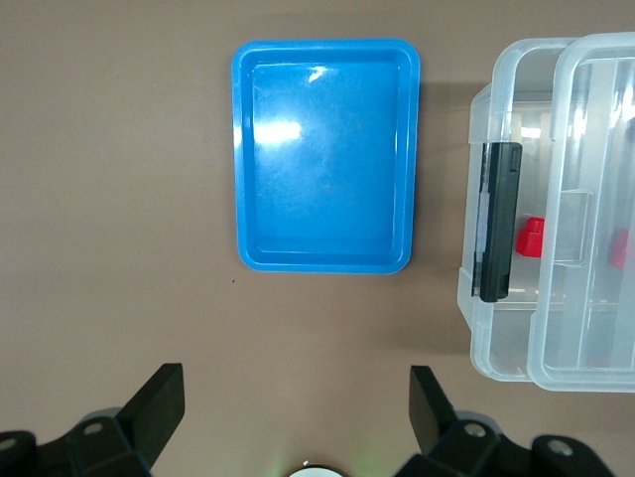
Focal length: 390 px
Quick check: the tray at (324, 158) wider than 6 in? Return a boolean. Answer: true
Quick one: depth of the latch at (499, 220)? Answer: 16.5 in
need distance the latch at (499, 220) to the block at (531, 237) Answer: 7.0 in
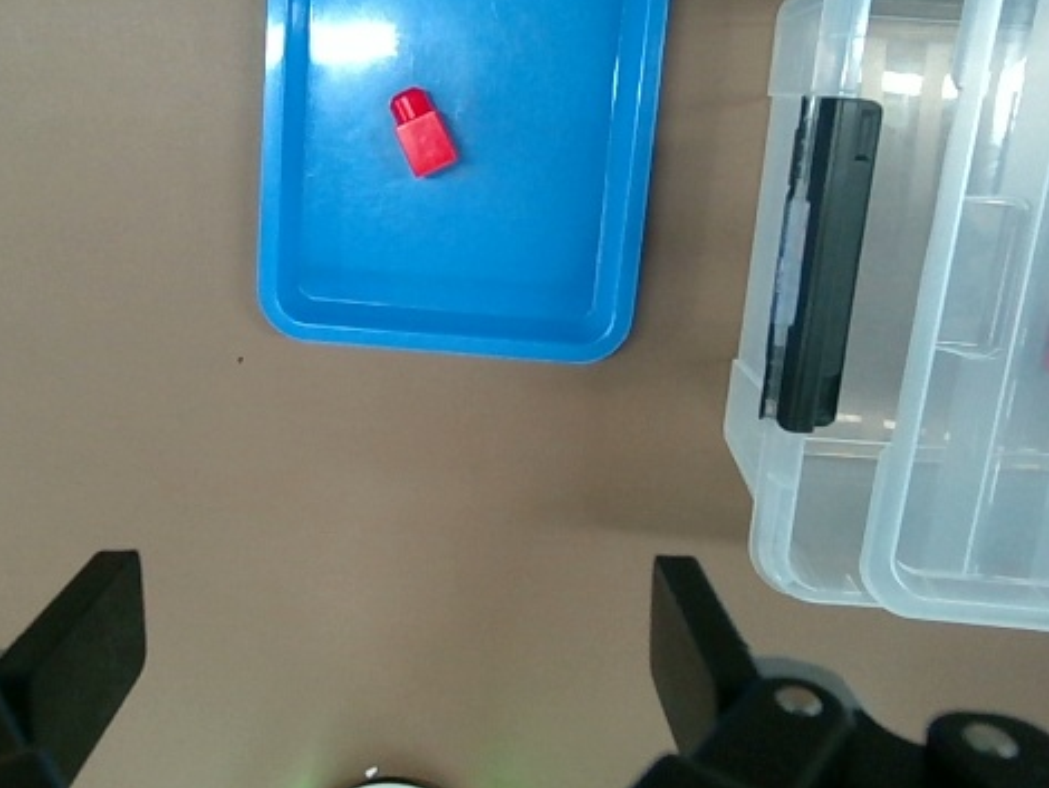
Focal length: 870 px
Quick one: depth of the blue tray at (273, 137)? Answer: 23.4 in
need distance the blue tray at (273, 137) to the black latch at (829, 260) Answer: 14.2 in
